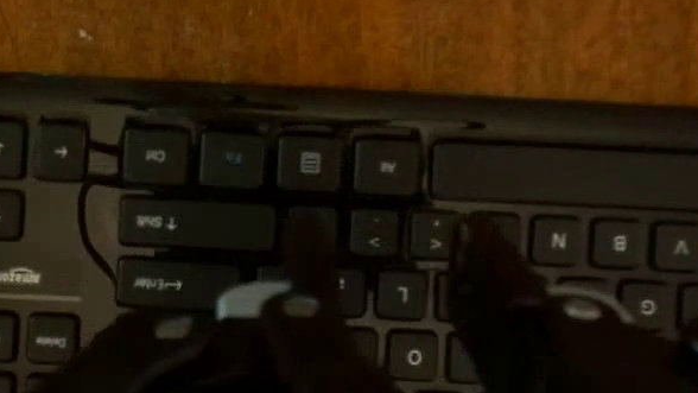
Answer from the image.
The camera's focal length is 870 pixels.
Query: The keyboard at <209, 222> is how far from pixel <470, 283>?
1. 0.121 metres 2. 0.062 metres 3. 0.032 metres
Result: 1
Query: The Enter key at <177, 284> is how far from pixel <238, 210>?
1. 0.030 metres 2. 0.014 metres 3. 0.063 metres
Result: 1
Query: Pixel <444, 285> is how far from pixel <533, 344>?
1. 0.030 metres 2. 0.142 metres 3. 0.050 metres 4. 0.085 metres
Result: 2
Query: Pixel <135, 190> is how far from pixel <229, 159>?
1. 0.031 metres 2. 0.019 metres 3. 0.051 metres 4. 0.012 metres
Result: 1
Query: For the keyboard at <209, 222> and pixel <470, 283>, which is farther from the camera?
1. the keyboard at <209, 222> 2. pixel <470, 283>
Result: 1
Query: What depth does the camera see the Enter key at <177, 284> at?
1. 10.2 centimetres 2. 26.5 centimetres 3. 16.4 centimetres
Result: 2
